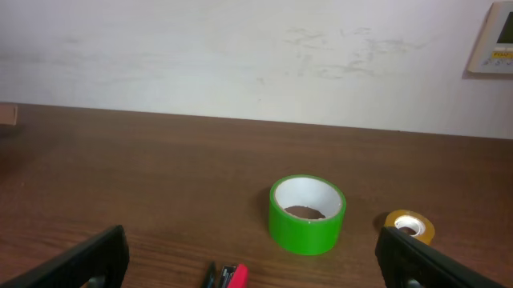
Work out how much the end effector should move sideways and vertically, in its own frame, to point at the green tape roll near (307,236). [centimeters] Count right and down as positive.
[+5.7, +13.7]
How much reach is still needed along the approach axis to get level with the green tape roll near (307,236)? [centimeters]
14.2
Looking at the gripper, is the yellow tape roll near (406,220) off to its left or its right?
right
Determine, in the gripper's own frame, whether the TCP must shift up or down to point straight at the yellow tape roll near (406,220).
down
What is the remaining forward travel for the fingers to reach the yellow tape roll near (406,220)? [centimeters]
18.4
